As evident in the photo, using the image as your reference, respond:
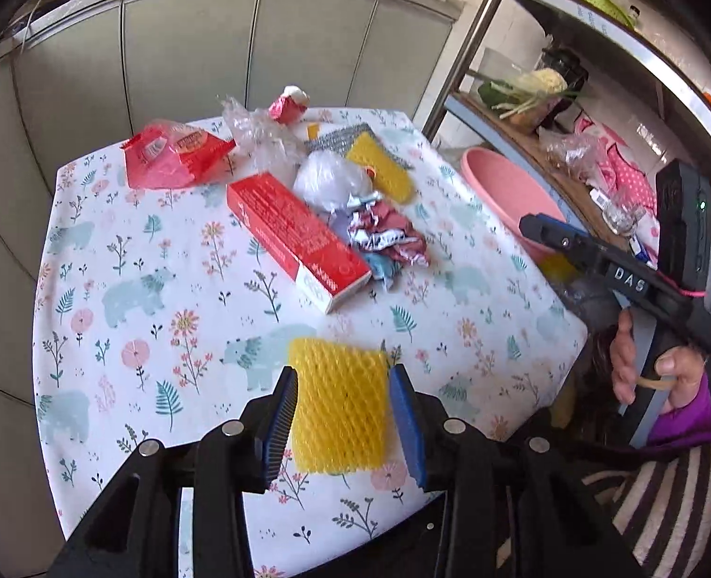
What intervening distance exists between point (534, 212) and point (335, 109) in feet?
1.32

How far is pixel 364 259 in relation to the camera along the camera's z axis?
22.0 cm

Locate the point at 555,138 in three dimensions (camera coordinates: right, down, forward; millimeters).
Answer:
(418, -317, 439)

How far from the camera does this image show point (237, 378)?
0.16 m

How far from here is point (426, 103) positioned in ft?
3.58

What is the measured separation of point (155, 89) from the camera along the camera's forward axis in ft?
1.83

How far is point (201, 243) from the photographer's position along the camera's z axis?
210 millimetres

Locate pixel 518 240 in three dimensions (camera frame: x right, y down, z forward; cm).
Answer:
(21.5, -6.6, 33.7)

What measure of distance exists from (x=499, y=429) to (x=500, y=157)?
1.523ft

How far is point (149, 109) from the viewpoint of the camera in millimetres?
597

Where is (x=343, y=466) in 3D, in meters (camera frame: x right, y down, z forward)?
(-0.006, 0.093, 0.133)

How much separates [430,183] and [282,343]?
27.0 centimetres

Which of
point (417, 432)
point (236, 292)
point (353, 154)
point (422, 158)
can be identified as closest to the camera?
point (417, 432)

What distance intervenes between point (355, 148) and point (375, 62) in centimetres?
93.0

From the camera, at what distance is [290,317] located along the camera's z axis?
0.20m

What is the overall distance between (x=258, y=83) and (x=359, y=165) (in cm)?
82.9

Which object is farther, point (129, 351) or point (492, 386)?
point (492, 386)

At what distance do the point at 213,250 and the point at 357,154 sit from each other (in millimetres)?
161

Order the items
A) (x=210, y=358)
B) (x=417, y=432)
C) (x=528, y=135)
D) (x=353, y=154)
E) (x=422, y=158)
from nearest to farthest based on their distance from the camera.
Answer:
(x=417, y=432) → (x=210, y=358) → (x=353, y=154) → (x=422, y=158) → (x=528, y=135)

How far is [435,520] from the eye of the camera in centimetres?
13.7

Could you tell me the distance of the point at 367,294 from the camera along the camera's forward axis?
22.6 cm

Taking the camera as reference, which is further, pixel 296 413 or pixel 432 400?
pixel 296 413

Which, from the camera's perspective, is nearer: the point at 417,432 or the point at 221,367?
the point at 417,432
